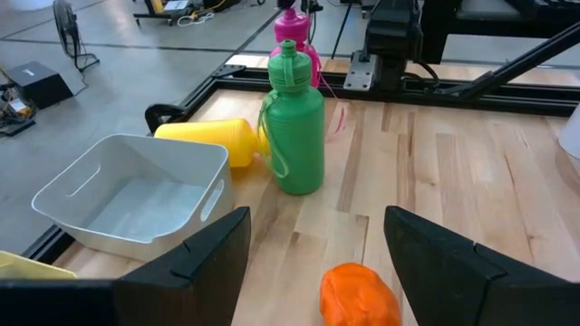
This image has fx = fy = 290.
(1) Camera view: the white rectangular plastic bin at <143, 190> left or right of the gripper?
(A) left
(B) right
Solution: (A)
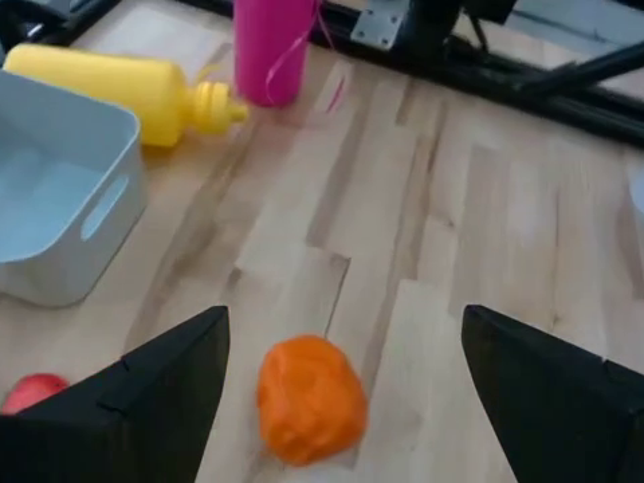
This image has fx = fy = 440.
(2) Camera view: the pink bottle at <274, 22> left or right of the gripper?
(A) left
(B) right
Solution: (A)
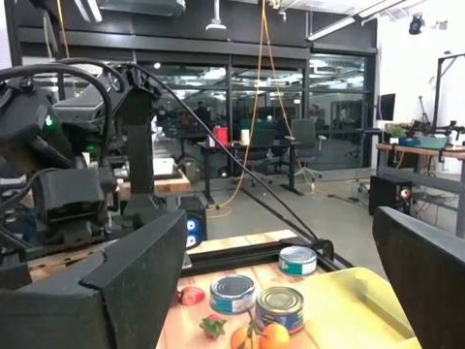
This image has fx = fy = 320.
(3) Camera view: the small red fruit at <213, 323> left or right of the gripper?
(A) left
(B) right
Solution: (A)
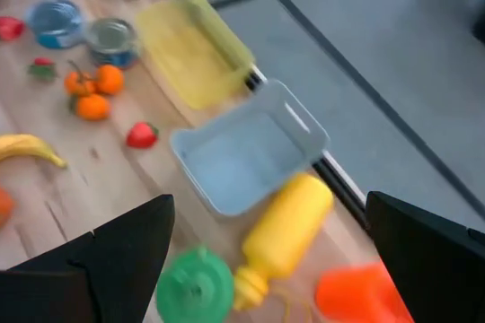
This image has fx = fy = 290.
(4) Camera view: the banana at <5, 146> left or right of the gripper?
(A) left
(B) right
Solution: (A)
